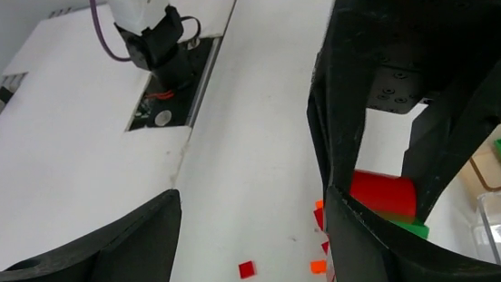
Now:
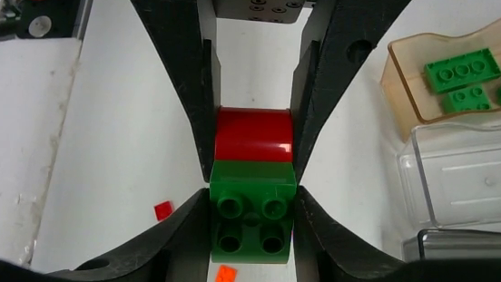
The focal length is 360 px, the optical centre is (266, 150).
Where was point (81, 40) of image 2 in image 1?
[191, 127]
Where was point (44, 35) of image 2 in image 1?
[165, 124]
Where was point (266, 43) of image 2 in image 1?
hidden
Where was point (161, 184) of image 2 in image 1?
[245, 246]
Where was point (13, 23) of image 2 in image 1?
[141, 119]
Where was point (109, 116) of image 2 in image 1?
[207, 187]
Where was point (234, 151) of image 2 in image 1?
moved
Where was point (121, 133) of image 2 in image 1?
[216, 201]
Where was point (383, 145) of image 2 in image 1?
[456, 216]
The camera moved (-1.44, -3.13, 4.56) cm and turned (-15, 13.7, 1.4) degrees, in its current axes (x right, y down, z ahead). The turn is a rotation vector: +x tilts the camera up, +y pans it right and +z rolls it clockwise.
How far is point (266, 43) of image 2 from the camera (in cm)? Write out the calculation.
In image 1: hidden, so can't triangulate
Estimated depth ≈ 39.8 cm
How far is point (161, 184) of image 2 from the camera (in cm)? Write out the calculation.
In image 1: (245, 246)
Lens distortion: small
With the camera's turn undone = (245, 246) rotated by (15, -13.7, -1.4) degrees = (159, 153)
Parallax in y = 153 − 184 = -31 px
Pixels from centre = 153 − 150 = 3 px
Depth = (focal length × move down − pixels from centre × move ahead) / parallax = (360 × (-3.13) − 3 × 4.56) / (-31) = (-1126.8 − 13.68) / (-31) = -1140.48 / (-31) = 36.8 cm
